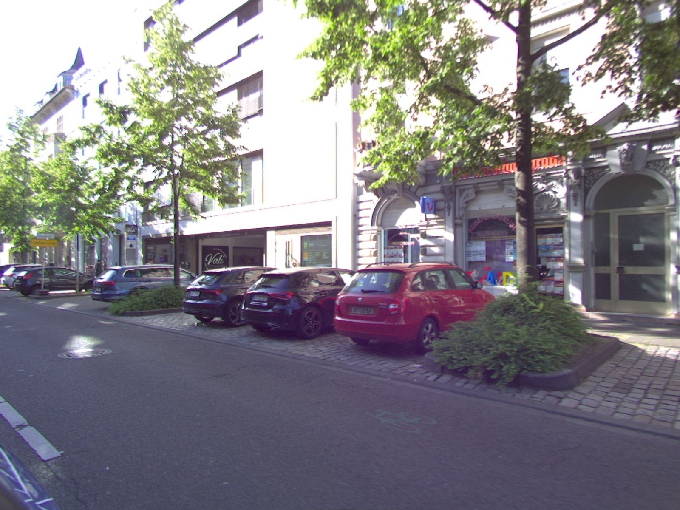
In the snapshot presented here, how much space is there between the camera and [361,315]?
6.95 meters

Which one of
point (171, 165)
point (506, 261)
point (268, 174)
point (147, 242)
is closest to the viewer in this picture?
point (506, 261)

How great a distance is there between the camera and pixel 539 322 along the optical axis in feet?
19.5

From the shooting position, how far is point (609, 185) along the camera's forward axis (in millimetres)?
10582

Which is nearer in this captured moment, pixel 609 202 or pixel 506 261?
pixel 609 202

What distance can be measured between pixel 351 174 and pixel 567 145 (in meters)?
9.46

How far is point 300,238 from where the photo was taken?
1778cm

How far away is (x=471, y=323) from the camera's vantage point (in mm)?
7082

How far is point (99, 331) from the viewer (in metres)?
10.2

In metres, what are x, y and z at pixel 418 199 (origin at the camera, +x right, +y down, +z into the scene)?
(2.61, -1.79, 13.94)

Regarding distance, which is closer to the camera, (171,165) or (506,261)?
(506,261)

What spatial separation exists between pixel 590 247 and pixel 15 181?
33305 millimetres

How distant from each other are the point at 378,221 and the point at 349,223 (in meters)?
1.19

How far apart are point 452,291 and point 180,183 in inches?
412

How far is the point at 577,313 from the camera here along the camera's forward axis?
19.0ft

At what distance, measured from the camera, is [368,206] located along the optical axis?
15.3m

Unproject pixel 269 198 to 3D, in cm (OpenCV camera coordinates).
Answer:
(-314, -243, 1890)

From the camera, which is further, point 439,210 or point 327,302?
point 439,210

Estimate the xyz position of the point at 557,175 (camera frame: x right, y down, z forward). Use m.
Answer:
(5.81, -2.06, 11.23)

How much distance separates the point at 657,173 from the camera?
381 inches

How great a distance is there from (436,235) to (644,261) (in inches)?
215

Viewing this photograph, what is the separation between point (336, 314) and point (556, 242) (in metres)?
7.40

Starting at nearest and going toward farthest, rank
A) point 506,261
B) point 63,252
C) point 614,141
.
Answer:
point 614,141
point 506,261
point 63,252
